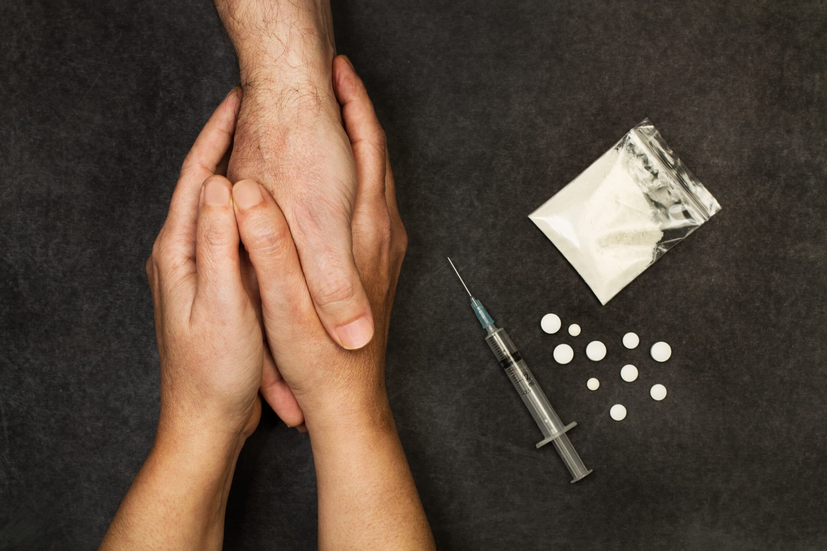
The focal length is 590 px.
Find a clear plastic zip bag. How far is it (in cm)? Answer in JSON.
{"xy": [624, 211], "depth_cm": 30.4}
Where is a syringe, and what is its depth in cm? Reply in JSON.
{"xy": [528, 389], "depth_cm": 30.1}
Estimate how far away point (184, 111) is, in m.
0.319
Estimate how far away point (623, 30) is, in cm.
31.1
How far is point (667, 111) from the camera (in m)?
0.308
